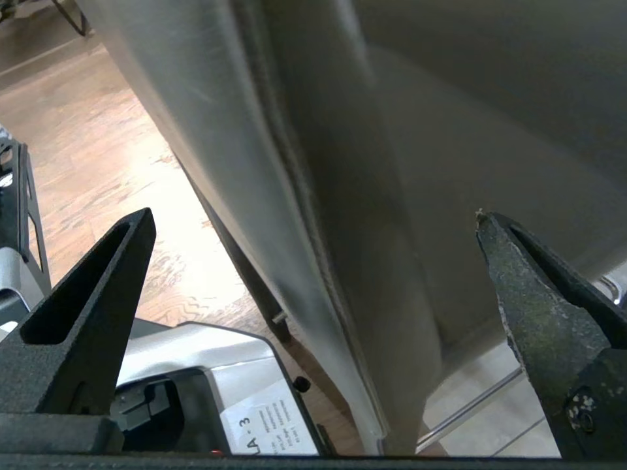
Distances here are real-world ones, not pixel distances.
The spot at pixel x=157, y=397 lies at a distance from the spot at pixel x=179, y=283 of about 358 mm.
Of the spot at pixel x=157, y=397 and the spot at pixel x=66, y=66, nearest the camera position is the spot at pixel x=157, y=397.
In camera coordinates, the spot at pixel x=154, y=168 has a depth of 1253 mm.
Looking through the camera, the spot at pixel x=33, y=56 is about 2148 mm away.
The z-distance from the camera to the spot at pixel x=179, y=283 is 966 mm.
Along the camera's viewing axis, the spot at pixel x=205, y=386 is 623 mm out.
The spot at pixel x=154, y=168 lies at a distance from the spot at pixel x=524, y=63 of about 1130 mm.
